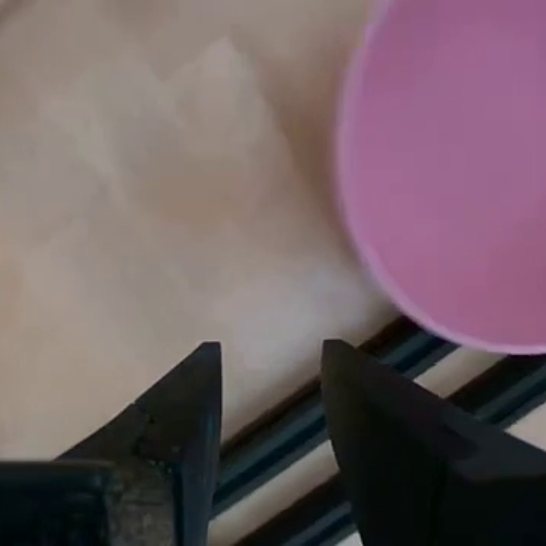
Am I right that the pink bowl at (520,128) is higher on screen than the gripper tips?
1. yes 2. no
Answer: 1
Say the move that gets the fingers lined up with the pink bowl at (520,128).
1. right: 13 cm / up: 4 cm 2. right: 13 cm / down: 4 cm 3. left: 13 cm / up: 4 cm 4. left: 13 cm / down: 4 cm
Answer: 1
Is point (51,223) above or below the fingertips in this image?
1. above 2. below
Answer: 1
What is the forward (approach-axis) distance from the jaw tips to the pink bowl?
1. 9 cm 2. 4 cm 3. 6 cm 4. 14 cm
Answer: 4
